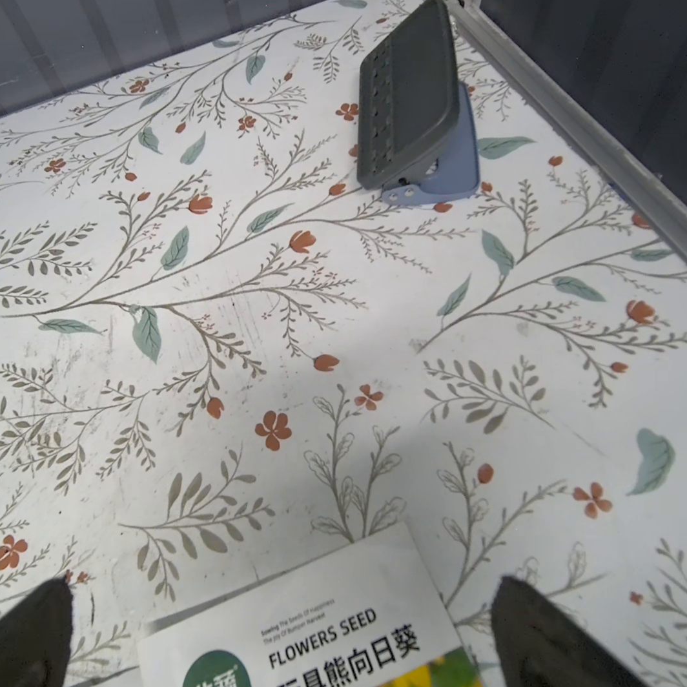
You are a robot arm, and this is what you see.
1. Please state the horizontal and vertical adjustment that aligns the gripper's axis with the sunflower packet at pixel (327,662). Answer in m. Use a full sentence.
In the plane perpendicular to the gripper's axis, the tool must move to align with the sunflower packet at pixel (327,662) by 0.013 m right and 0.073 m down.
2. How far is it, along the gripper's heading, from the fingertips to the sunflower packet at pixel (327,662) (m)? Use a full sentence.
Measured along the approach axis, the fingertips are short of the sunflower packet at pixel (327,662) by 0.032 m.
